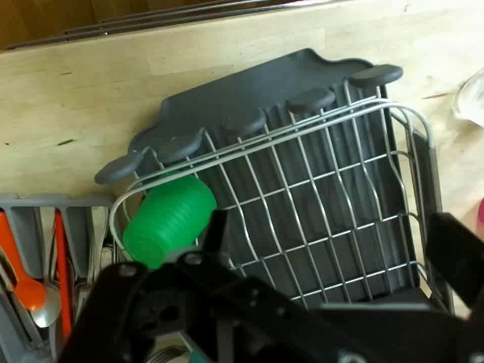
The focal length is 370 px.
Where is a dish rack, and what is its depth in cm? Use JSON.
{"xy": [325, 184], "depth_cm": 43.9}
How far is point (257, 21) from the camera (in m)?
0.392
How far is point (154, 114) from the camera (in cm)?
43.2
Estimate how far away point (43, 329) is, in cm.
54.4
